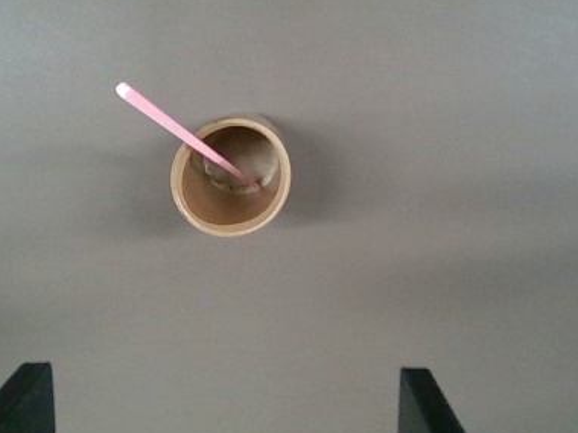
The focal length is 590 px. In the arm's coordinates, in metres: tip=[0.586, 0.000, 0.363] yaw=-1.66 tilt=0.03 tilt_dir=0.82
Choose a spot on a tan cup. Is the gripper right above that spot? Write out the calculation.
Tan cup: pixel (224, 207)
Spot straight below the gripper: (258, 216)
Offset right in the picture ~ -0.029 m
Offset up in the picture ~ -0.004 m
Picture right, in the arm's axes = (cos(yaw), sin(yaw)) = (cos(-1.66), sin(-1.66)) = (-0.089, -0.996)
Picture up, in the arm's axes = (-sin(yaw), cos(yaw)) = (0.996, -0.089)
Move = offset right * picture right + offset up * picture up = -0.029 * (-0.089, -0.996) + (-0.004) * (0.996, -0.089) = (-0.001, 0.029) m
New position = tip + move = (0.586, 0.000) + (-0.001, 0.029) = (0.585, 0.029) m
Distance to move = sqrt((-0.001)**2 + 0.029**2) = 0.029 m
Lined up (within 0.02 m)? 0.029 >= 0.02, so no
